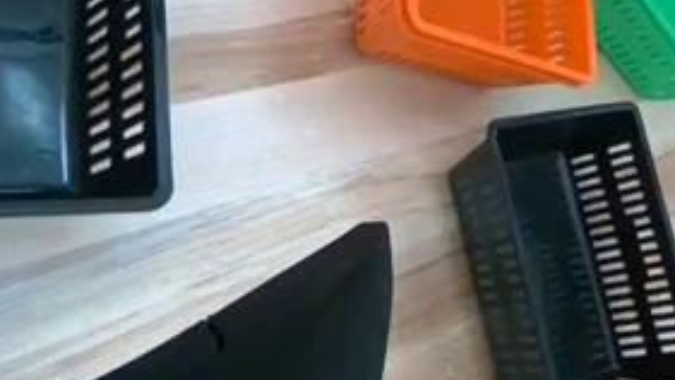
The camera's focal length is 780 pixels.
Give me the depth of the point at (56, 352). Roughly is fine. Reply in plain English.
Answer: Maybe 29 cm.
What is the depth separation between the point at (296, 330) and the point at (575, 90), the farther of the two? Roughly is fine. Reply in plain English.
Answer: About 38 cm.
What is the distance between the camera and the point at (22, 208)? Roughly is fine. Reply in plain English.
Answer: I'd say 25 cm.
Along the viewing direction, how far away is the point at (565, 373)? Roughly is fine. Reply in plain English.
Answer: The camera is 41 cm from the point at (565, 373).
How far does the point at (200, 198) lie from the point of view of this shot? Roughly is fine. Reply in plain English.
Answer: Roughly 33 cm from the viewpoint.
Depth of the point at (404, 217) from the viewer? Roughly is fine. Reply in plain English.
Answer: 38 cm or so.
